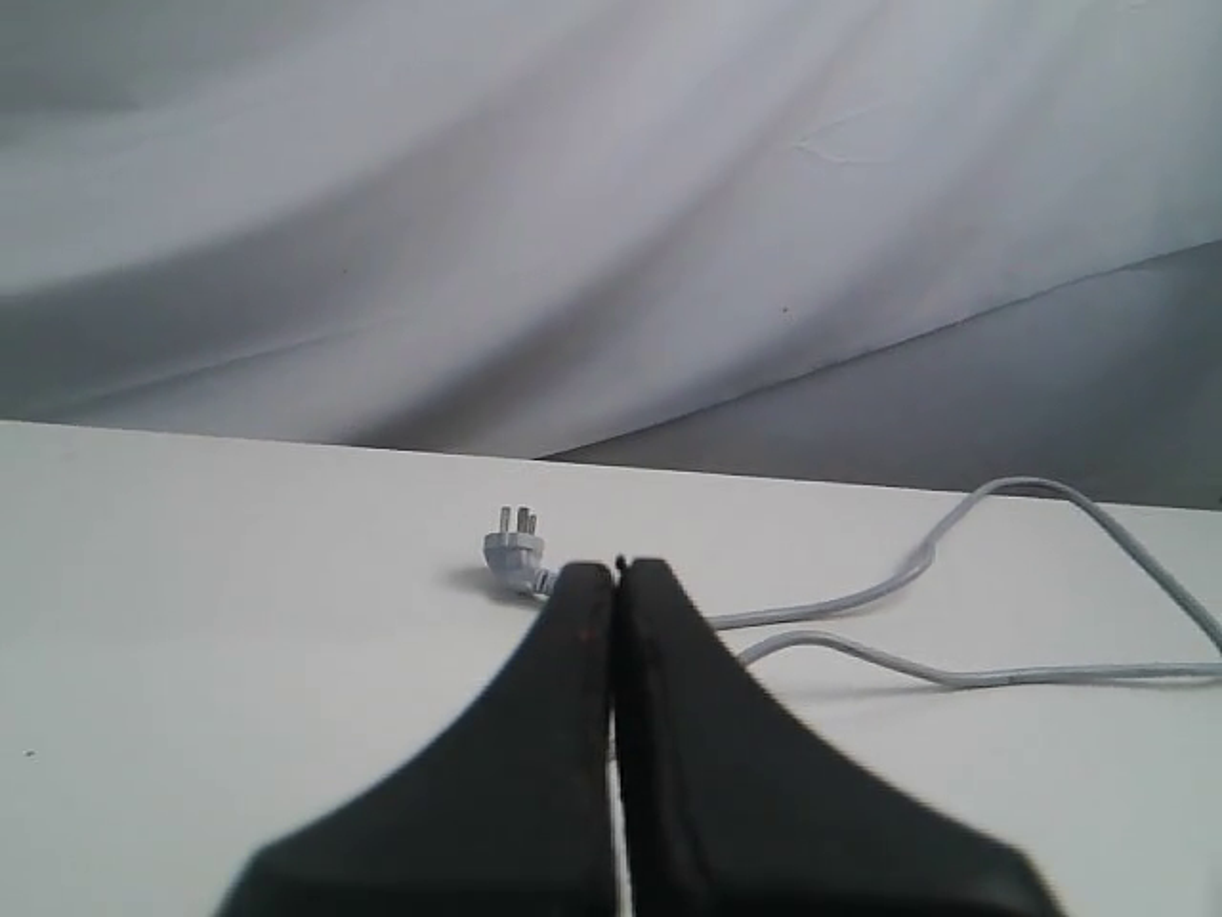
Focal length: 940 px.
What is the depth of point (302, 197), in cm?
84.3
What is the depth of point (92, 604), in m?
0.505
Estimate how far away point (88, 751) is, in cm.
40.5
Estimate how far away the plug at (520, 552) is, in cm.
54.2
